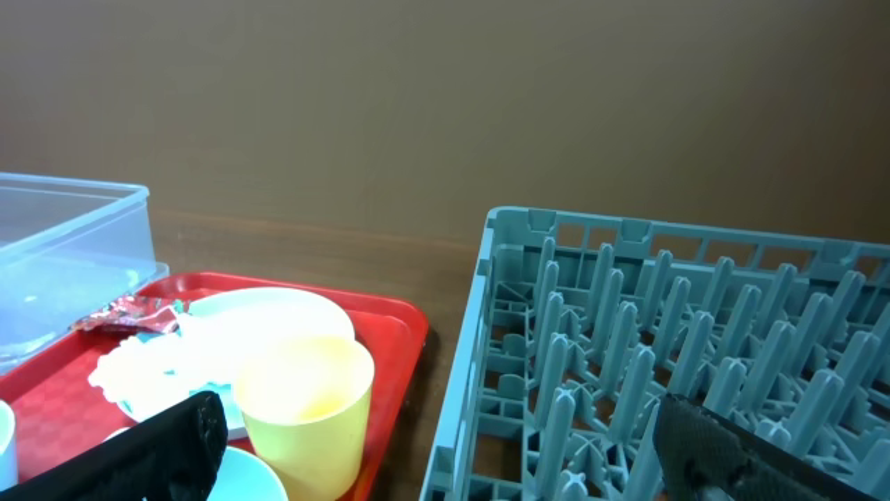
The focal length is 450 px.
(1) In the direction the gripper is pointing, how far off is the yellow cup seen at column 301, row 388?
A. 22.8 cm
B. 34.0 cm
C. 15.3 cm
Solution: C. 15.3 cm
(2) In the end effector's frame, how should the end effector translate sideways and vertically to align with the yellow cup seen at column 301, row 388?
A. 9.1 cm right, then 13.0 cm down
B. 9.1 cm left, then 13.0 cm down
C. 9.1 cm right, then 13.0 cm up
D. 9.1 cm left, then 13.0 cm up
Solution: B. 9.1 cm left, then 13.0 cm down
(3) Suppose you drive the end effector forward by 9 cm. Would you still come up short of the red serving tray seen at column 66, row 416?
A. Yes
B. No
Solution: A. Yes
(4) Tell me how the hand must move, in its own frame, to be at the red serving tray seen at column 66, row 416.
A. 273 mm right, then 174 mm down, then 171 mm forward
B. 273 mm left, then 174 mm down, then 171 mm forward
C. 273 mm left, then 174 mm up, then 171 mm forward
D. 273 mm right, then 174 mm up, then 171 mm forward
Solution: B. 273 mm left, then 174 mm down, then 171 mm forward
